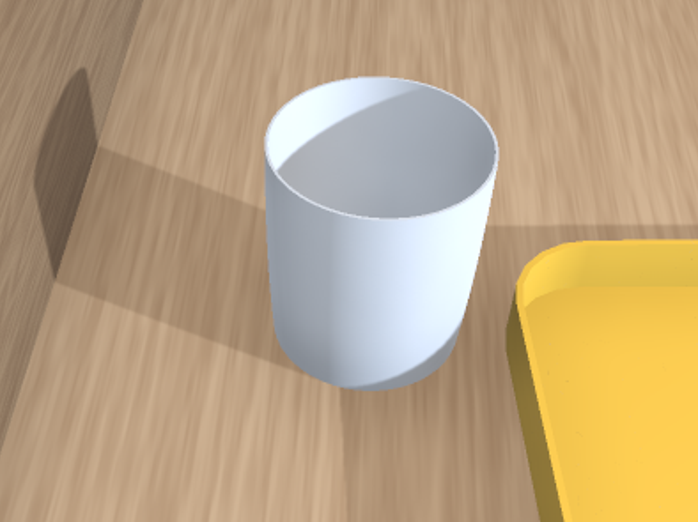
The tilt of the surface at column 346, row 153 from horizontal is 89°.
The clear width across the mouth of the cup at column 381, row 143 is 8.4 cm.
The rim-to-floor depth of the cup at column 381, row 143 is 8.8 cm.
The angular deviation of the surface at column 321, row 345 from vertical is 3°.
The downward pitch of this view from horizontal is 43°.
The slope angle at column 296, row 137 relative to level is 90°.
